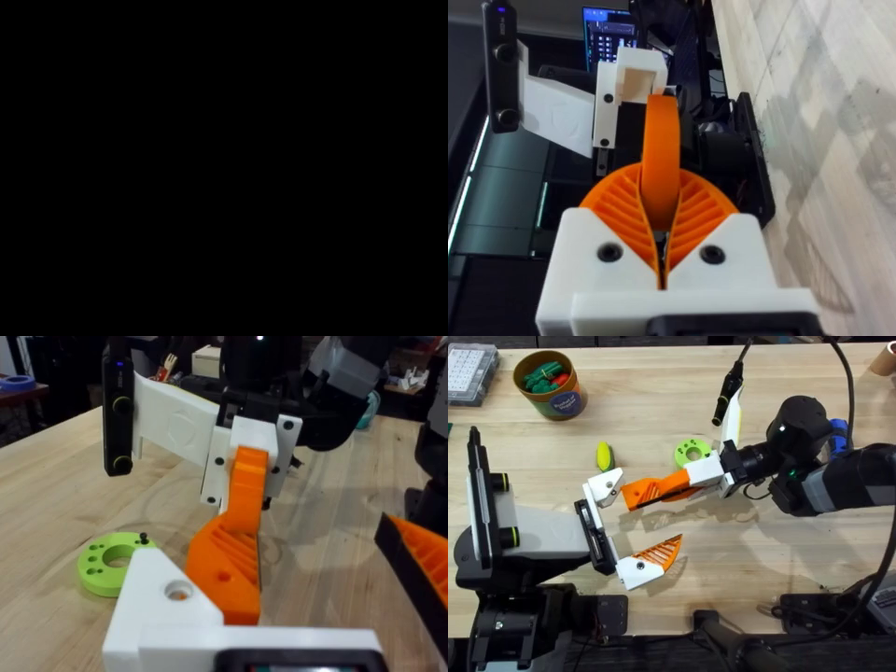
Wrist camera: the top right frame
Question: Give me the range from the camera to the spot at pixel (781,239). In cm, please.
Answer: 37.0cm

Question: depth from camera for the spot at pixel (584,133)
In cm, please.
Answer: 31.3cm

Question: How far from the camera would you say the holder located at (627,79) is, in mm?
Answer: 228mm

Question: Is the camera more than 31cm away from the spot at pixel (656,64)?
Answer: no

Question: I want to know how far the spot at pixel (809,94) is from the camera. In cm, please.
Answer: 33.7cm

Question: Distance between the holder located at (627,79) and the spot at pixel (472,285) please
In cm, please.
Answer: 158.6cm

